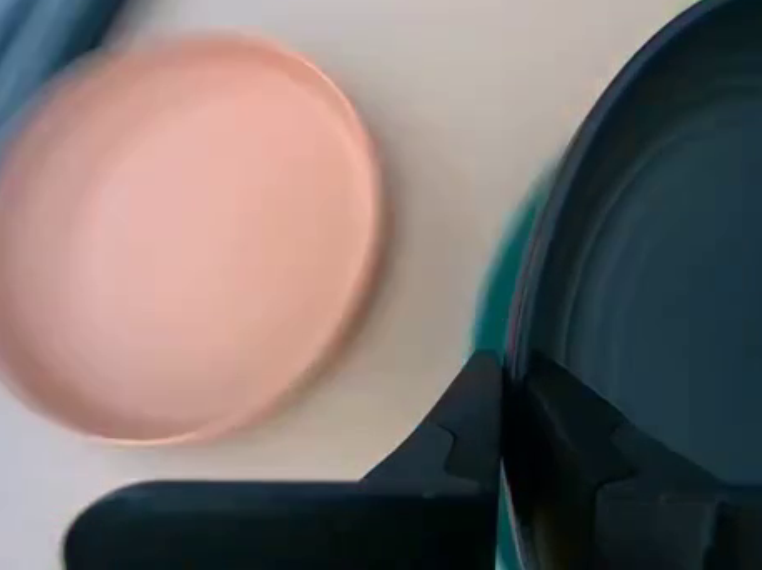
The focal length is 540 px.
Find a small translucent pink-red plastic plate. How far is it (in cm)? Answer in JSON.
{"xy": [169, 257], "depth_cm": 24.9}
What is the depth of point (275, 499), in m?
0.034
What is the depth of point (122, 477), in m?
0.226
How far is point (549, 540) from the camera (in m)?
0.077
